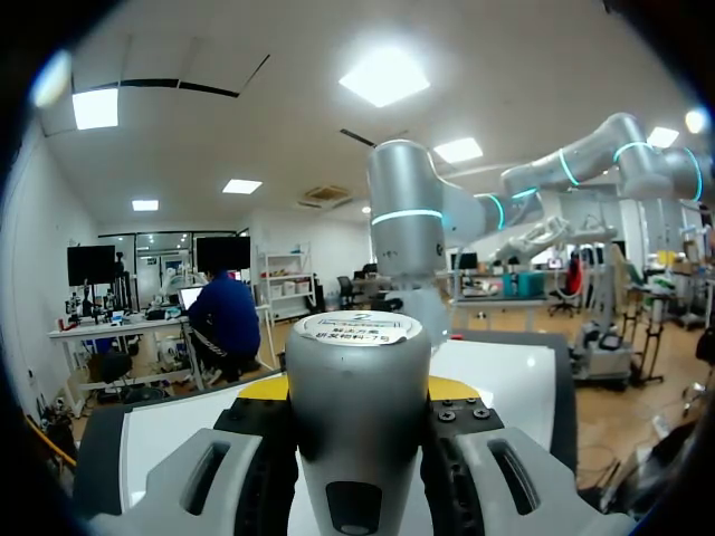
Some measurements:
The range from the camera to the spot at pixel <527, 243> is 1348 mm.
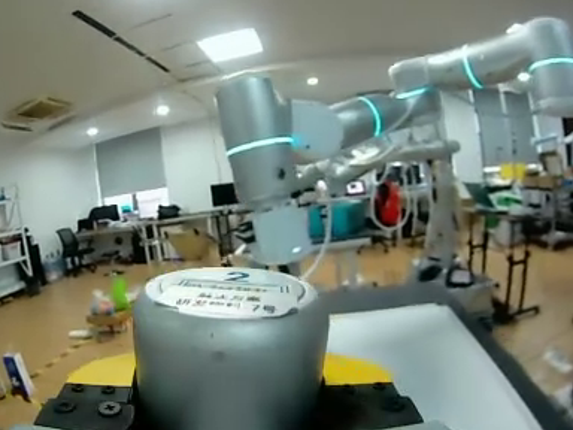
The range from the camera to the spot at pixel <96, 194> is 5311 mm.
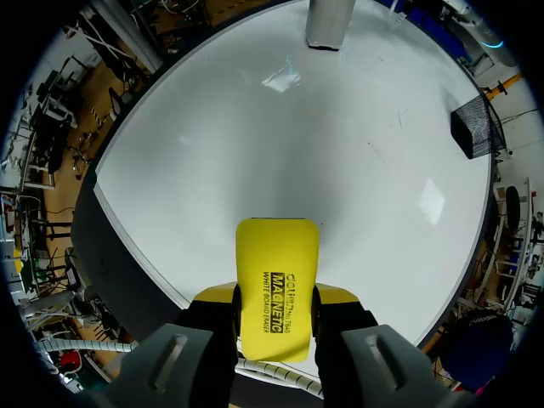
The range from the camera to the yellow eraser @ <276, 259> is 93 mm.
